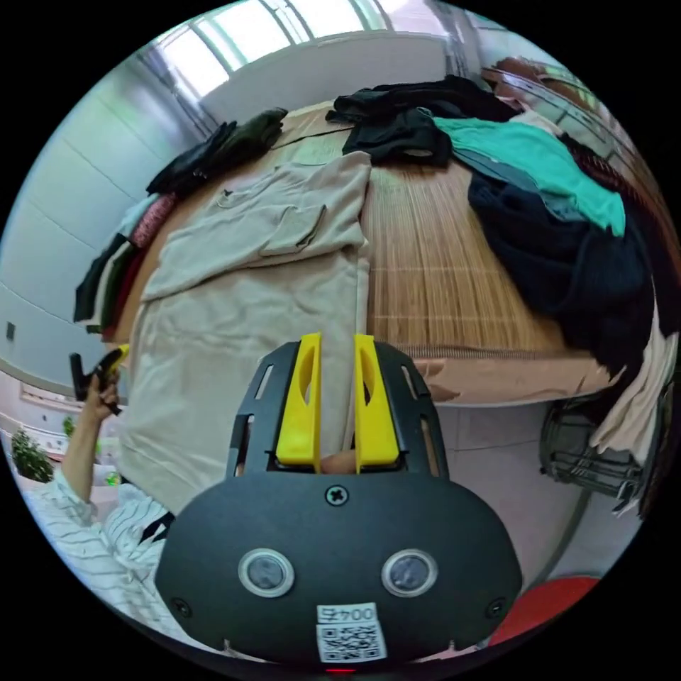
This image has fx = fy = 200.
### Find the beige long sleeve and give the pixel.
[234, 312]

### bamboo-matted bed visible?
Yes

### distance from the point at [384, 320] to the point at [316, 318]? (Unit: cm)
8.4 centimetres

